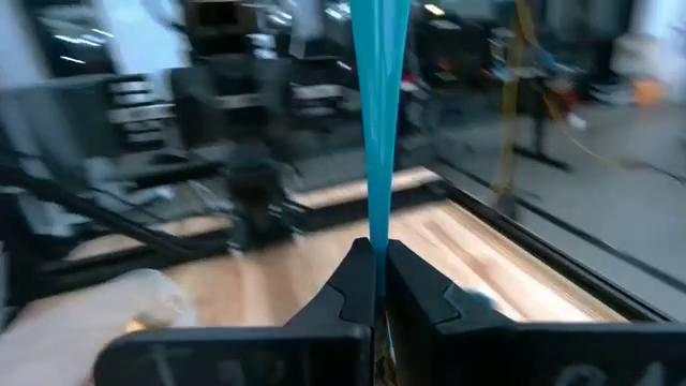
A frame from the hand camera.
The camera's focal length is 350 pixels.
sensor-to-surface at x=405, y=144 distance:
345.6 cm.
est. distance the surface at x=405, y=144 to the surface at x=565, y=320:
315.1 cm.
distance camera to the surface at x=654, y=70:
426.2 cm.
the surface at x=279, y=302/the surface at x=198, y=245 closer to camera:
The surface at x=279, y=302.
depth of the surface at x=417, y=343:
6.8 cm.
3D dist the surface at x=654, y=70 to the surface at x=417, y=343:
583.5 cm.
